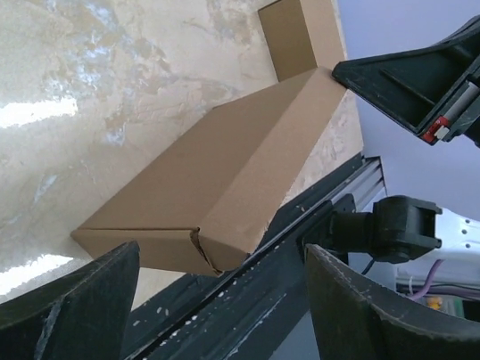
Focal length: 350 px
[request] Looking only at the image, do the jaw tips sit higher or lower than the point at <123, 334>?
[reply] higher
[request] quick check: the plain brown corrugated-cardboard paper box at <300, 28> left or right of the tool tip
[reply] right
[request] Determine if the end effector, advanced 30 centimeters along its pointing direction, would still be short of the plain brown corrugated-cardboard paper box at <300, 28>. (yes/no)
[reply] yes
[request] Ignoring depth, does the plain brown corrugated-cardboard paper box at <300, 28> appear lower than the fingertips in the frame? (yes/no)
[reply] no
